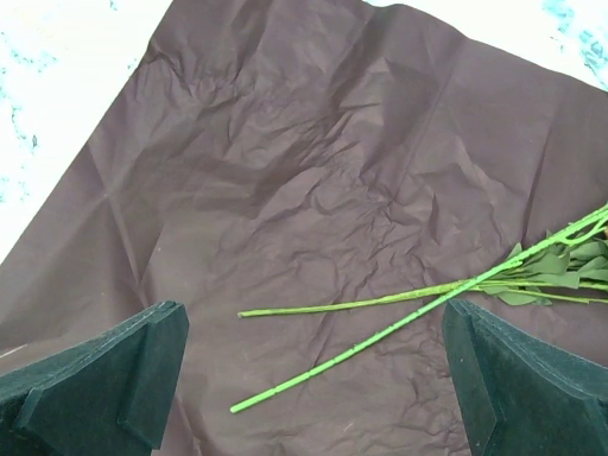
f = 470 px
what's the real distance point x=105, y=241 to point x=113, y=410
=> Roughly 34.0cm in a straight line.
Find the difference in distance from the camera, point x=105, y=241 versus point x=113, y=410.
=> 31.3cm.
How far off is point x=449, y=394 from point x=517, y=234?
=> Roughly 14.6cm in a straight line.
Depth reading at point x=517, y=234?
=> It's about 38.5cm away.
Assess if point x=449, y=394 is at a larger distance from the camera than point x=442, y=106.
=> No.
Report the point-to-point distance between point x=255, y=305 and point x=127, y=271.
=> It's about 11.5cm.
